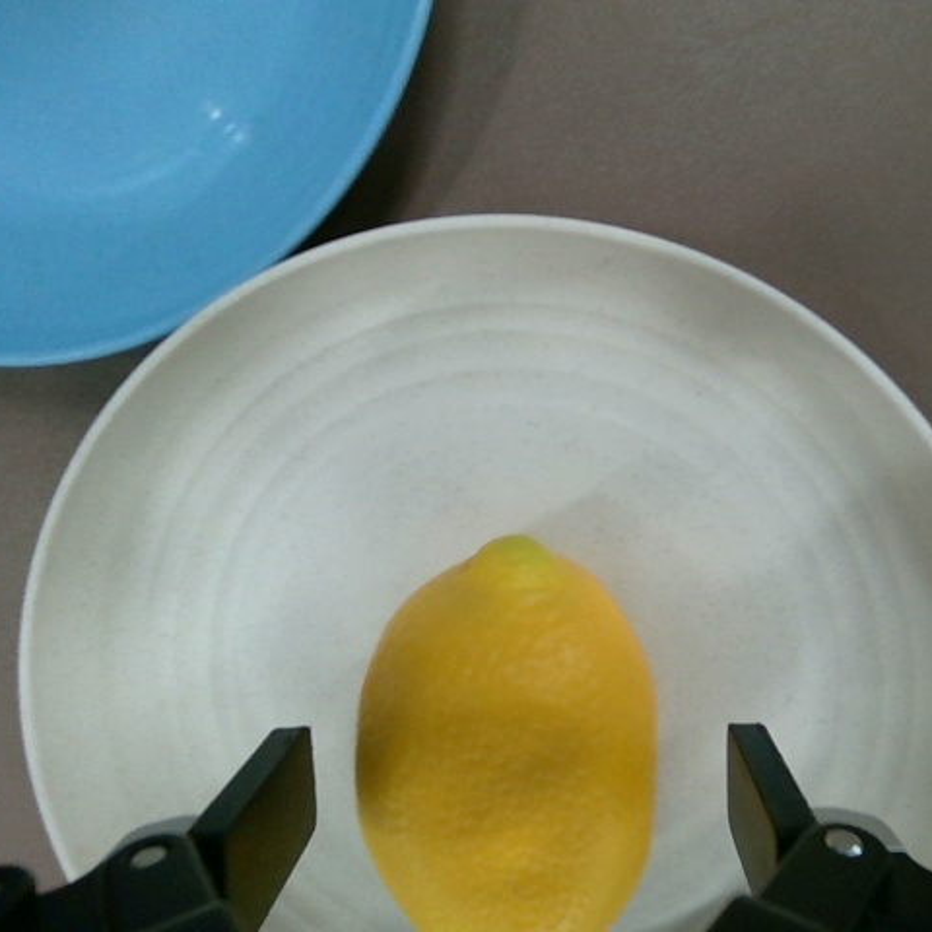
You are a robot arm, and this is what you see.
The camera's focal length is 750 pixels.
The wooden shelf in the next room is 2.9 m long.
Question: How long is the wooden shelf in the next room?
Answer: The wooden shelf in the next room is 2.9 m long.

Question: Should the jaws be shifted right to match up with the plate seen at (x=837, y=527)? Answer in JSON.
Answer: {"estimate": true}

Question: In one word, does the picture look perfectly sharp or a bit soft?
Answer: Soft

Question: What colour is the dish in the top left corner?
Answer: Bright blue

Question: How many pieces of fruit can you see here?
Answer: There is one piece of fruit.

